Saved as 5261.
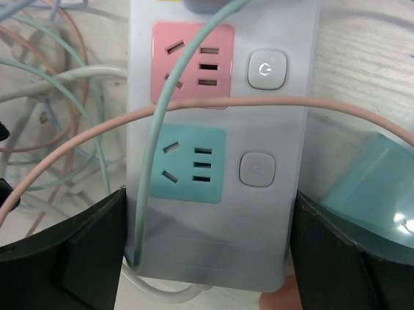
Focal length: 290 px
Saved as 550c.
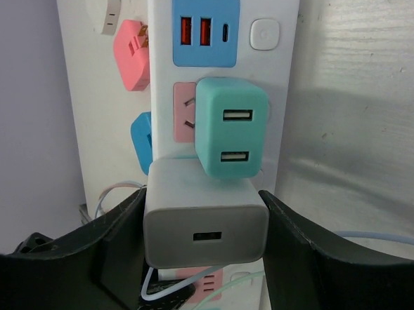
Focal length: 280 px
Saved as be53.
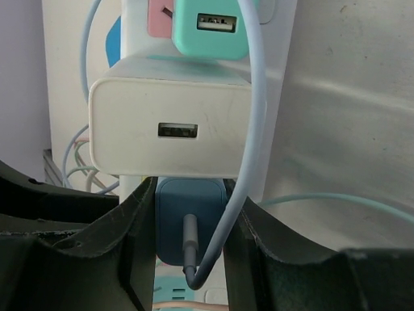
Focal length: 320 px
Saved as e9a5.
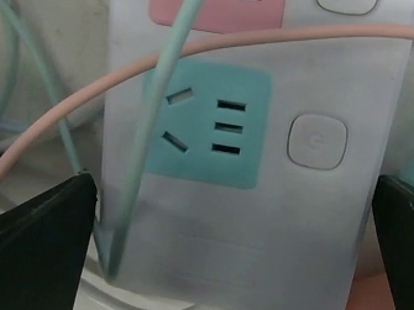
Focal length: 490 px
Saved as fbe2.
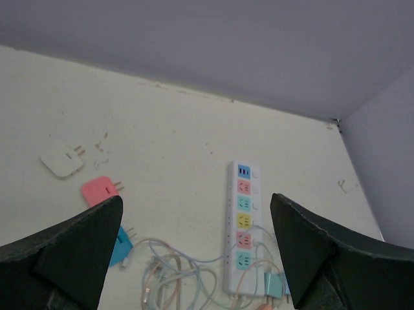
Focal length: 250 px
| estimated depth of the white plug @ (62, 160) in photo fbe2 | 479 mm. |
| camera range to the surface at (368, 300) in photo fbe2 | 63 mm. |
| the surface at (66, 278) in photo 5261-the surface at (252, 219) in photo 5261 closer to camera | The surface at (66, 278) in photo 5261. |
